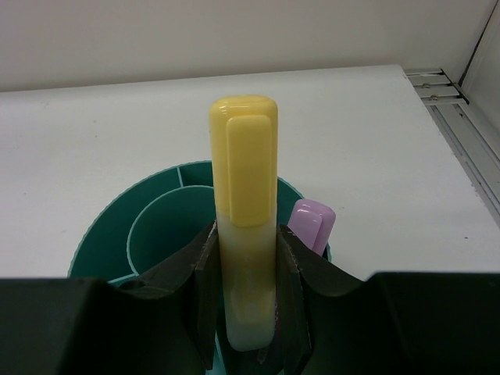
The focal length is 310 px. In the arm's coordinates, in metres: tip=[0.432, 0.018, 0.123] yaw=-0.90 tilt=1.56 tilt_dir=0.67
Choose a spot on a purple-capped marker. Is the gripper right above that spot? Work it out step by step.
Purple-capped marker: pixel (311, 223)
Going straight down, the gripper lands at: (247, 229)
Error right in the picture ≈ 0.032 m
Error up in the picture ≈ 0.003 m
Picture right, in the arm's axes = (cos(yaw), sin(yaw)) = (cos(-0.90), sin(-0.90)) = (0.622, -0.783)
Picture up, in the arm's axes = (-sin(yaw), cos(yaw)) = (0.783, 0.622)
Move = error right × picture right + error up × picture up = 0.032 × (0.622, -0.783) + 0.003 × (0.783, 0.622) = (0.022, -0.023) m
Goal = tip + move = (0.432, 0.018) + (0.022, -0.023) = (0.454, -0.005) m
Length of the move = √(0.022² + (-0.023)²) = 0.032 m
Lined up (within 0.02 m)? 0.032 ≥ 0.02, so no
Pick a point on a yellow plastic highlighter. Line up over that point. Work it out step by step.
Yellow plastic highlighter: pixel (244, 164)
Going straight down, the gripper lands at: (247, 229)
Error right in the picture ≈ 0.003 m
Error up in the picture ≈ -0.010 m (measured parallel to the ground, though from here the point appears above the landing spot)
Picture right, in the arm's axes = (cos(yaw), sin(yaw)) = (cos(-0.90), sin(-0.90)) = (0.622, -0.783)
Picture up, in the arm's axes = (-sin(yaw), cos(yaw)) = (0.783, 0.622)
Move = error right × picture right + error up × picture up = 0.003 × (0.622, -0.783) + (-0.010) × (0.783, 0.622) = (-0.006, -0.009) m
Goal = tip + move = (0.432, 0.018) + (-0.006, -0.009) = (0.426, 0.009) m
Length of the move = √((-0.006)² + (-0.009)²) = 0.011 m
Already lined up (within 0.02 m)? 0.011 < 0.02, so yes
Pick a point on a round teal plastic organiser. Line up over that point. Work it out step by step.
Round teal plastic organiser: pixel (101, 234)
Going straight down, the gripper lands at: (247, 229)
Error right in the picture ≈ -0.095 m
Error up in the picture ≈ 0.022 m
Picture right, in the arm's axes = (cos(yaw), sin(yaw)) = (cos(-0.90), sin(-0.90)) = (0.622, -0.783)
Picture up, in the arm's axes = (-sin(yaw), cos(yaw)) = (0.783, 0.622)
Move = error right × picture right + error up × picture up = -0.095 × (0.622, -0.783) + 0.022 × (0.783, 0.622) = (-0.042, 0.088) m
Goal = tip + move = (0.432, 0.018) + (-0.042, 0.088) = (0.390, 0.106) m
Length of the move = √((-0.042)² + 0.088²) = 0.098 m
Already lined up (within 0.02 m)? 0.098 ≥ 0.02, so no
